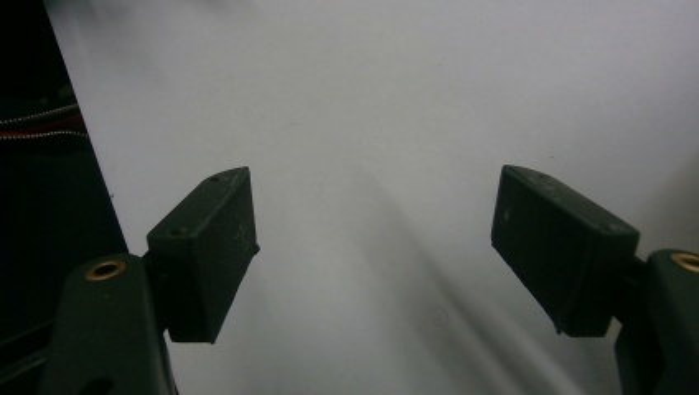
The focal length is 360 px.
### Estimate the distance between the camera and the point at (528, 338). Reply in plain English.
Its depth is about 0.127 m.

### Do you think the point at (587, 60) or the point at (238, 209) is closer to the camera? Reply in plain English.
The point at (238, 209) is closer to the camera.

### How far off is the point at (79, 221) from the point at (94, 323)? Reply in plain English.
Roughly 0.172 m.

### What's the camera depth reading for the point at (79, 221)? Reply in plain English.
Approximately 0.192 m.

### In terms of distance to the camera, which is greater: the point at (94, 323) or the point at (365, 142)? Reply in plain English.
The more distant is the point at (365, 142).

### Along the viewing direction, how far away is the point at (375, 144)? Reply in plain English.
I'd estimate 0.180 m.

